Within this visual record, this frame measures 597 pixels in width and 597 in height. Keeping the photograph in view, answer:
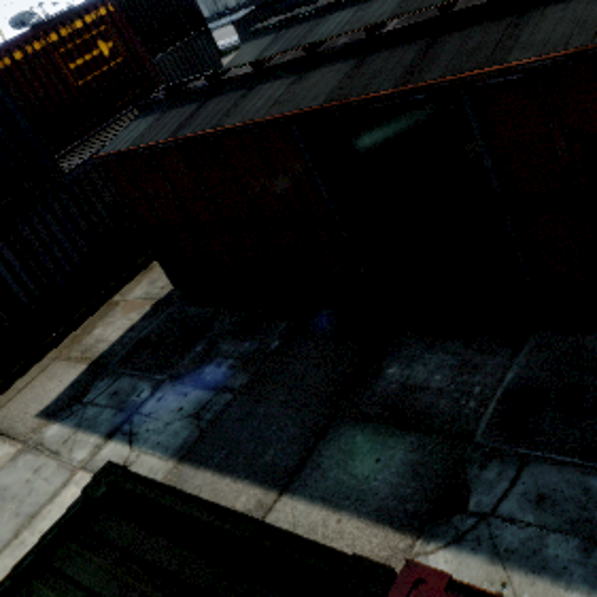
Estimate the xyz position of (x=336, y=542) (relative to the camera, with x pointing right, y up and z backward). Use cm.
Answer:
(41, -260, -760)

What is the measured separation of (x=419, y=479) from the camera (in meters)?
7.78

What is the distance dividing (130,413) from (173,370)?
1.03 meters

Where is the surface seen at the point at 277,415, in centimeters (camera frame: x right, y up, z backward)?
(-30, -161, -983)

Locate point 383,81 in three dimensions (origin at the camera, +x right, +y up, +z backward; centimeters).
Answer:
(104, 268, -813)

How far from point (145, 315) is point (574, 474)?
32.1ft

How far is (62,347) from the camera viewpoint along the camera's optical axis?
1510 cm

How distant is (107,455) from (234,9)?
55.2 m

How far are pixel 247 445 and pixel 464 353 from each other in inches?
126

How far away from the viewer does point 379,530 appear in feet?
24.5

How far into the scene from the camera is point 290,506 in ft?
27.3

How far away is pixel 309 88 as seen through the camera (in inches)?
366

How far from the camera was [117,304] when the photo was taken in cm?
1570

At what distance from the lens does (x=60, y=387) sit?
13.5 metres

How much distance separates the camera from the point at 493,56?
23.3 feet

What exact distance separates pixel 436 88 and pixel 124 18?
1433 cm

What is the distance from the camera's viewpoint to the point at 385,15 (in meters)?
11.4
